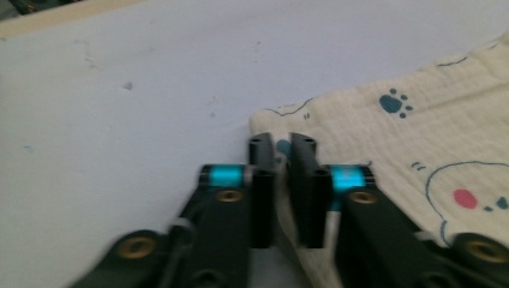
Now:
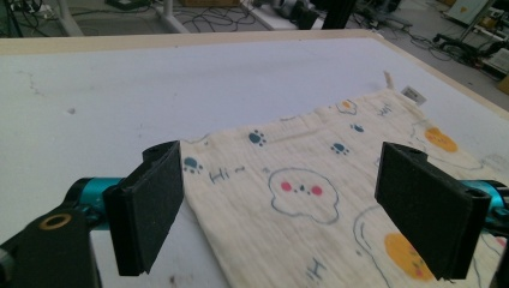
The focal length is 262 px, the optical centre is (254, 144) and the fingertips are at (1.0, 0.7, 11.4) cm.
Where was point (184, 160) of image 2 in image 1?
[277, 145]
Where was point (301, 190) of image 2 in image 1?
[502, 207]
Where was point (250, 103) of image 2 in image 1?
[374, 43]
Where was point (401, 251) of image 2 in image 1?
out of view
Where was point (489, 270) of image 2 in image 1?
out of view
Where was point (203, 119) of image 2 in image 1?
[300, 76]
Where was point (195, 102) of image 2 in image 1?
[285, 51]
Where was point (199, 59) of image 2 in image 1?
out of view
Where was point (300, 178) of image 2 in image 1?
[495, 181]
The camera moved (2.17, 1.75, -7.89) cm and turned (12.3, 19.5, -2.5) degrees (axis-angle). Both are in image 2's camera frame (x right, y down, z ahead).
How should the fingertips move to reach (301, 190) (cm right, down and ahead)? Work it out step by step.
Same point in image 1: (502, 207)
Lens distortion: small
Without the rotation = (502, 207) rotated by (-12.3, -19.5, 2.5) degrees = (377, 258)
Disparity in x = 377 - 301 = 76 px
Pixels from centre = 377 - 254 = 123 px
Depth = (focal length × move right - pixels from centre × move ahead) / disparity = (262 × 2.17 - 123 × (-7.89)) / 76 = (568.54 - (-970.47)) / 76 = 1539.01 / 76 = 20.3 cm
Right of the camera = (x - centre x) × depth / focal length = (301 - 254) × 20.3 / 262 = 3.6 cm
Down from the camera = (y - centre y) × depth / focal length = (190 - 144) × 20.3 / 262 = 3.6 cm
From the fingertips = (right, down, depth) - fingertips = (3.6, 3.6, 20.3) - (1.0, 0.7, 11.4) = (2.6, 2.9, 8.9) cm
If I closed now, would that point be between the fingertips? no
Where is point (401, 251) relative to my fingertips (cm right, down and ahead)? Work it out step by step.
Same point in image 1: out of view, so can't triangulate
Depth ≈ 18.2 cm
Right of the camera ≈ 10.3 cm
Down from the camera ≈ 7.6 cm
From the fingertips = (right, down, depth) - fingertips = (10.3, 7.6, 18.2) - (1.0, 0.7, 11.4) = (9.3, 6.9, 6.8) cm
If I closed now, would that point be between the fingertips? no
